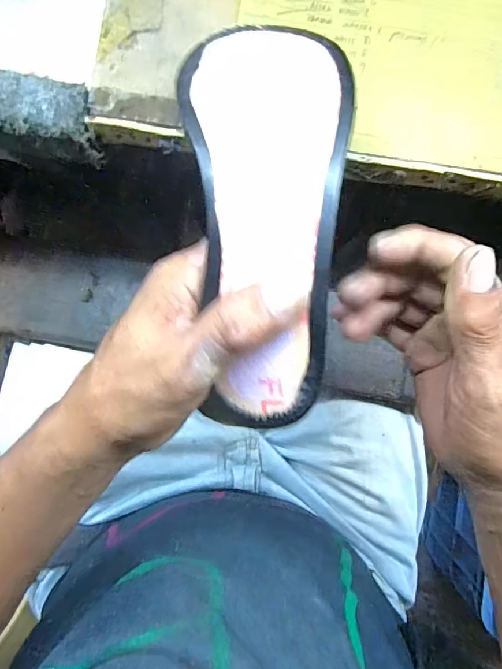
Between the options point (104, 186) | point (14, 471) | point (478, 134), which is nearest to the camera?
point (14, 471)

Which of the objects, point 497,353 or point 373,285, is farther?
point 373,285

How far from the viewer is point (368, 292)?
0.245 m

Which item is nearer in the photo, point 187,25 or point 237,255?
point 237,255

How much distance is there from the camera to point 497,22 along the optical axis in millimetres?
273

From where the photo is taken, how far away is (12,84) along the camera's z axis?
0.845 ft

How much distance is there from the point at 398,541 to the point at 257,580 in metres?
0.176

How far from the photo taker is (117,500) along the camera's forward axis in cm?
41.4

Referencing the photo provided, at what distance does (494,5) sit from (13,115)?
0.295m

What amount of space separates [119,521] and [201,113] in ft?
1.155

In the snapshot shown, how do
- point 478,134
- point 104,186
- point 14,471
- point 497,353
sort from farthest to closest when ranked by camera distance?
point 104,186
point 478,134
point 14,471
point 497,353

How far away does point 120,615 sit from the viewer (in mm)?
285

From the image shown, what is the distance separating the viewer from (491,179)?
267mm

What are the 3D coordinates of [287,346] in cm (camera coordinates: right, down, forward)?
(1.7, 0.6, 20.6)

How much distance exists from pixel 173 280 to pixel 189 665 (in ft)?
0.716

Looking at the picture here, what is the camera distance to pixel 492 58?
0.272 metres

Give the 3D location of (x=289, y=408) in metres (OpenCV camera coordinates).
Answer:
(0.019, 0.035, 0.214)

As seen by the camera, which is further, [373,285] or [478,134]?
[478,134]

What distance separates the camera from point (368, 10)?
0.273m

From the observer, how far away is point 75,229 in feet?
1.344

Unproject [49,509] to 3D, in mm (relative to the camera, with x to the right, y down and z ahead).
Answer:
(-101, 89, 236)

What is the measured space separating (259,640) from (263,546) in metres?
0.065

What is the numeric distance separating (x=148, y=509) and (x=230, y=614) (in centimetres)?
15.5
